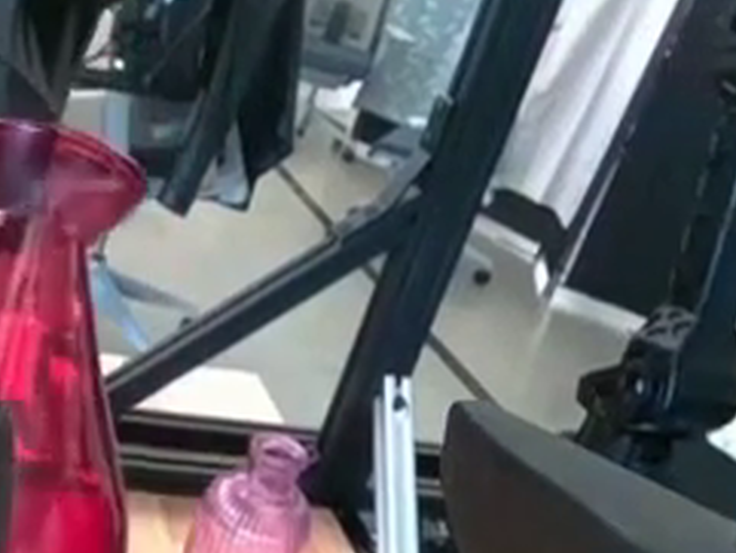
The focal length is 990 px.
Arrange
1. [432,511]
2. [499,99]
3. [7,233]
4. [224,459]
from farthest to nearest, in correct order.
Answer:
[432,511], [224,459], [499,99], [7,233]

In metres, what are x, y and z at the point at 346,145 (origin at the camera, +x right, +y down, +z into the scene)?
(-0.139, -0.714, 5.490)

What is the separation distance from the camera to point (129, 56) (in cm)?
184.1

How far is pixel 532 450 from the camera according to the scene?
97 mm

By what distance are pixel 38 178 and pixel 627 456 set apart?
69.7 cm

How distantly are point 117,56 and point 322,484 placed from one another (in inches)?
51.46

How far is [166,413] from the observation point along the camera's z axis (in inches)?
27.97

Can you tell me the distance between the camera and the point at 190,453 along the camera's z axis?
685 millimetres

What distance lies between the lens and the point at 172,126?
7.663 ft

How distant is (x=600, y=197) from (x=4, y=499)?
13.721ft

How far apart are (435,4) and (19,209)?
517.9 centimetres

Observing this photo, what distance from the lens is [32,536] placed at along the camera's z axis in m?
0.153

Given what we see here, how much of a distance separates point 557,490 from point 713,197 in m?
0.702

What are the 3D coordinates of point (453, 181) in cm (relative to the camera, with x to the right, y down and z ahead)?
(4.9, -5.8, 63.6)

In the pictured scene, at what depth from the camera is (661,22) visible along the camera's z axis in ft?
13.836

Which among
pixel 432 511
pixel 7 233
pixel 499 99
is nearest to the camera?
pixel 7 233

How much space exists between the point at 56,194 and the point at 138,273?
2.943 m

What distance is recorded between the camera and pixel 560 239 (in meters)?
4.457

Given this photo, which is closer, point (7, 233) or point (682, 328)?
point (7, 233)

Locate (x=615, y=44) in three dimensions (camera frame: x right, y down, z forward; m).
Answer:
(0.986, -0.960, 4.389)

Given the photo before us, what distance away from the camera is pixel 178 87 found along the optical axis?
7.453ft

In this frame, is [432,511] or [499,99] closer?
[499,99]
